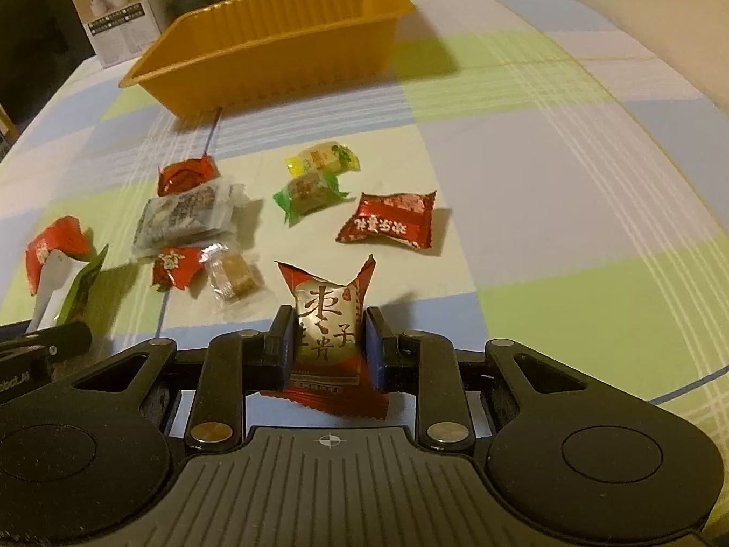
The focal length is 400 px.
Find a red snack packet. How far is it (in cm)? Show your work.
Position in the image: (400, 217)
Edges: (354, 214), (431, 221)
Size in the image = √((431 - 354)² + (221 - 214)²) = 77 px
True size ≈ 4.1 cm
Distance = focal length × true size / size in the image = 400 × 4.1 / 77 = 21.3 cm
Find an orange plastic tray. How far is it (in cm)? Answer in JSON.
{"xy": [319, 33], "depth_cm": 29.6}
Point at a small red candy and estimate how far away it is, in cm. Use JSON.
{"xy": [182, 176], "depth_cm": 28.5}
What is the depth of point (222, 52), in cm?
30.0
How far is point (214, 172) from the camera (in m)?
0.290
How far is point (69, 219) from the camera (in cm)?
27.1
